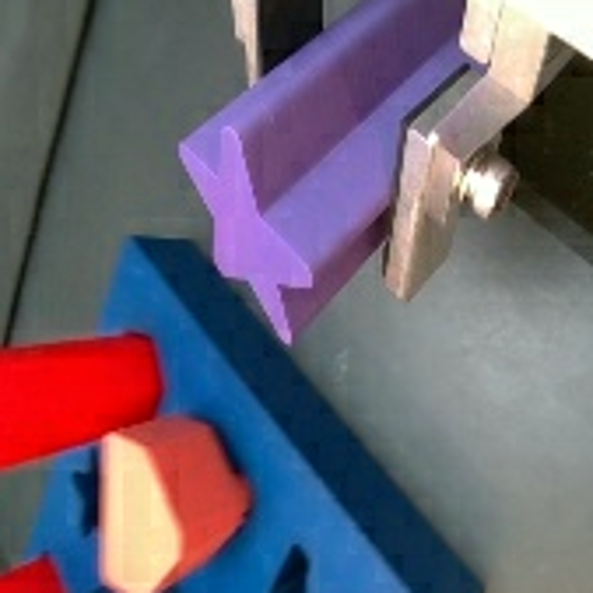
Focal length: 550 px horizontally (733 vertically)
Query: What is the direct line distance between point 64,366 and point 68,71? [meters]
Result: Estimated: 0.222 m.
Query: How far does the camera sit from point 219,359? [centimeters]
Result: Estimated at 27.8 cm.
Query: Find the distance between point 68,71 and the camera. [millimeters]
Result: Roughly 411 mm.
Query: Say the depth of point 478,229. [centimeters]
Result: 25.5 cm.
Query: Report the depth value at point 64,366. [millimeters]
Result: 259 mm, roughly.
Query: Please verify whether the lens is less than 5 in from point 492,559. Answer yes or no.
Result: No
